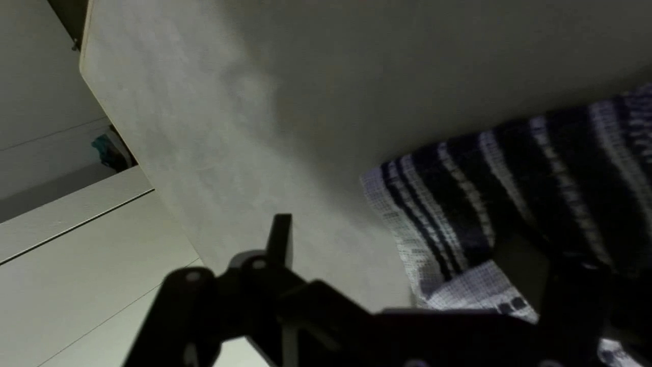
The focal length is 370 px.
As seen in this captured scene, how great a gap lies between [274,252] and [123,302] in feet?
5.076

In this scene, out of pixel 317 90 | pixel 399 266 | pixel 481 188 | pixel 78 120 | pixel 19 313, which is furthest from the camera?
pixel 78 120

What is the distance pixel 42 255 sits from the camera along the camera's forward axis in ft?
4.269

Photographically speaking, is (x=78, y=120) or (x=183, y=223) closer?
(x=183, y=223)

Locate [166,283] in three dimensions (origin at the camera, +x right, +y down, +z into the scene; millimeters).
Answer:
(-45, 27, 105)

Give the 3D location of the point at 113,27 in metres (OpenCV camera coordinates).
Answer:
(-0.191, -0.141, 0.334)

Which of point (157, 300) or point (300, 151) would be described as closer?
point (157, 300)

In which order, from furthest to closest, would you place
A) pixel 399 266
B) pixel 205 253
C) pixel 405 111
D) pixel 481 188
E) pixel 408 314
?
1. pixel 205 253
2. pixel 399 266
3. pixel 405 111
4. pixel 481 188
5. pixel 408 314

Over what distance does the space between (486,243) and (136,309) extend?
155.7cm

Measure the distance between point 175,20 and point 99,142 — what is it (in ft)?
6.366

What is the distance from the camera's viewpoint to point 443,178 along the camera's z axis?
17.3 cm

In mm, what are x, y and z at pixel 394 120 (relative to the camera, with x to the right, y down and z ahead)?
(35, -34, 196)

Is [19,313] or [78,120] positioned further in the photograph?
[78,120]

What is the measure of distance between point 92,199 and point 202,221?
1306 mm

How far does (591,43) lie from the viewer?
13.2cm

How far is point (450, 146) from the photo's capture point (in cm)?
16.8

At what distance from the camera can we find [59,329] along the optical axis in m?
1.277

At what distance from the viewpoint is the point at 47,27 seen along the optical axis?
5.944 ft

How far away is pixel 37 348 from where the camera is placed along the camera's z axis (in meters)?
1.230

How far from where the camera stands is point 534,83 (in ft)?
0.488

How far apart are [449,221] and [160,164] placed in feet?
1.045

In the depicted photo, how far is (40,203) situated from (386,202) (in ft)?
6.666

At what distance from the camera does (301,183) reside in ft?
0.870
